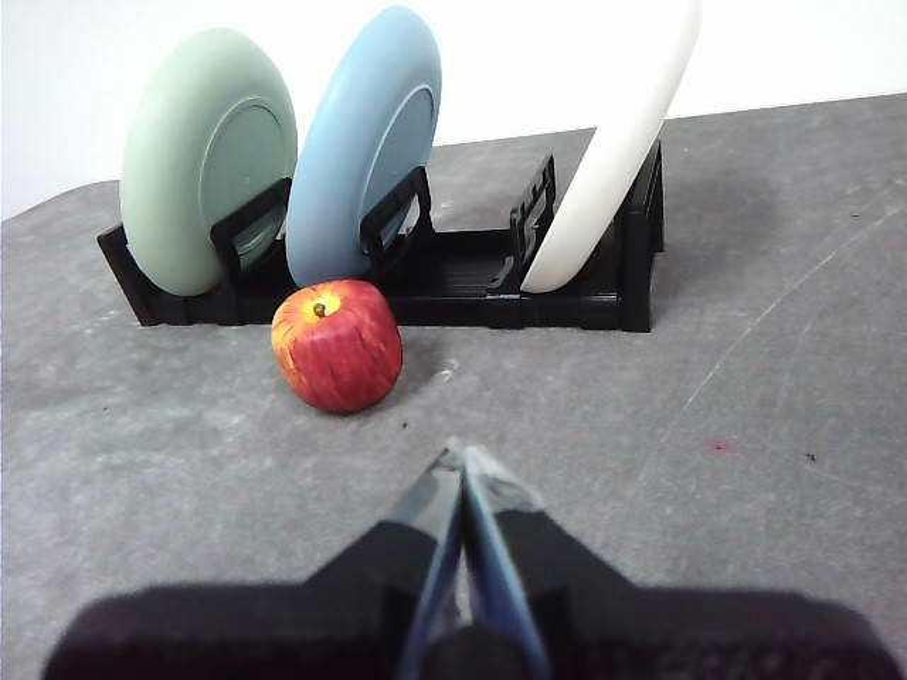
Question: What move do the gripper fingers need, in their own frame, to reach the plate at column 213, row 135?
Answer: 0.161 metres to the left / 0.045 metres up / 0.318 metres forward

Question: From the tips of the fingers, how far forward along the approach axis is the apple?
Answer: 0.195 metres

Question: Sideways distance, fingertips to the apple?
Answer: 0.067 metres to the left

